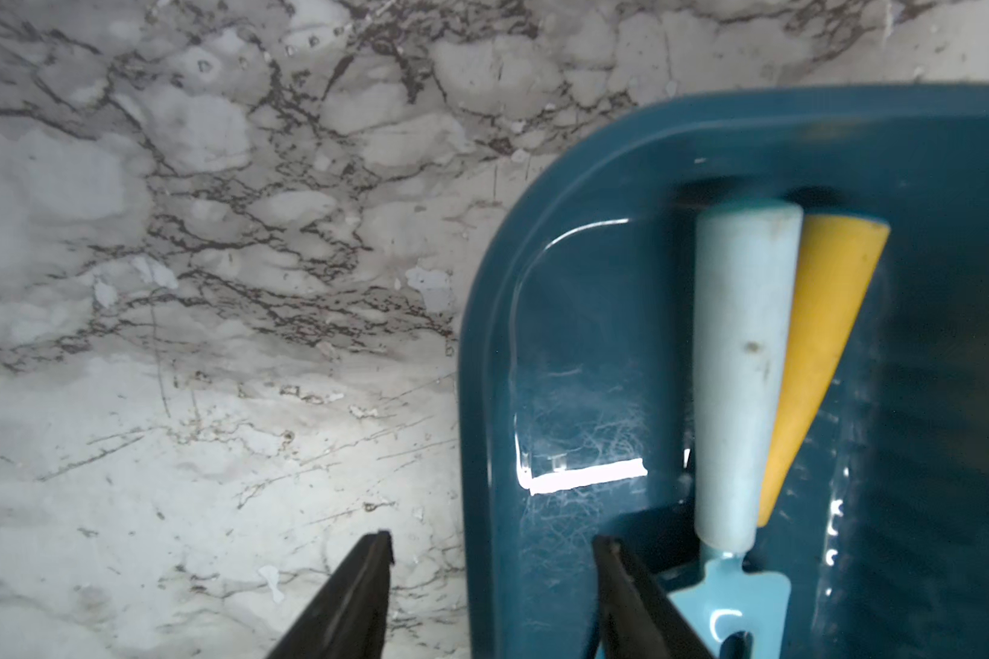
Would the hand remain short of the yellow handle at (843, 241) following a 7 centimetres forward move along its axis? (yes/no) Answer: No
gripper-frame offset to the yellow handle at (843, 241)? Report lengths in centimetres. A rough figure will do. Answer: Right by 10 centimetres; up by 5 centimetres; forward by 6 centimetres
